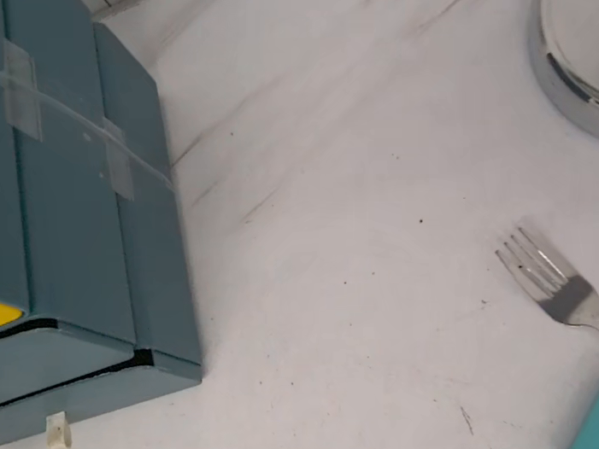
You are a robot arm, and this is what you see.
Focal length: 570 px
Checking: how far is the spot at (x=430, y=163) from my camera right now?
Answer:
about 351 mm
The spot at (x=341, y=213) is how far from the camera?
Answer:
about 358 mm
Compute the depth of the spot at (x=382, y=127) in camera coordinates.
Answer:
about 370 mm
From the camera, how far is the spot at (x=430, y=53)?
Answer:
about 376 mm
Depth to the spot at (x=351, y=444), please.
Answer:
about 308 mm
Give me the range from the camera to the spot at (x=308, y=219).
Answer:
about 364 mm
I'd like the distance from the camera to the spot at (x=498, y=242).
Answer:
about 324 mm
